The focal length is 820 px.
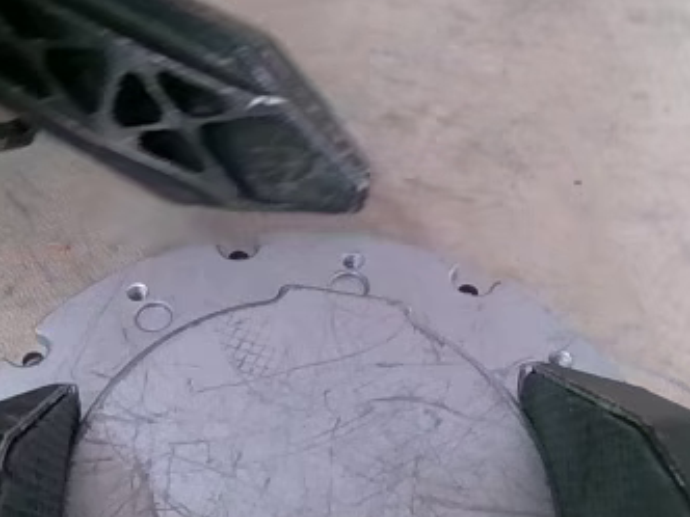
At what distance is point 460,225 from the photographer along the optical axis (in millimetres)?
166

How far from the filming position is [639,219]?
16.9 cm

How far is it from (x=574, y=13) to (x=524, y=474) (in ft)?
0.489

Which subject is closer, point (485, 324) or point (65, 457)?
point (65, 457)

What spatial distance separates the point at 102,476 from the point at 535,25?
0.531 ft

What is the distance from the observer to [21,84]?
12.2 cm

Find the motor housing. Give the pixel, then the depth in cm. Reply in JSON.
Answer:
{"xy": [300, 493], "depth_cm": 9.1}

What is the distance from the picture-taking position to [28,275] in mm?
149

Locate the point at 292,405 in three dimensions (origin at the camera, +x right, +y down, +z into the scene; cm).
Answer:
(-0.6, 1.8, 10.0)

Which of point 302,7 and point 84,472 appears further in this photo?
point 302,7

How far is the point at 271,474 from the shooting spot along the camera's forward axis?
92 mm

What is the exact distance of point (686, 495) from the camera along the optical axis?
0.232ft

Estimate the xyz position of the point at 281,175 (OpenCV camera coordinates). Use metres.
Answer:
(-0.009, -0.012, 0.121)

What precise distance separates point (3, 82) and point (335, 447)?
7.6 centimetres

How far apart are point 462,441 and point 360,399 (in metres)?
0.013

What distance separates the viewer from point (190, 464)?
3.65 inches

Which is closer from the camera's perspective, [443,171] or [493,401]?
[493,401]

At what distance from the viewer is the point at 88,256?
0.153 m
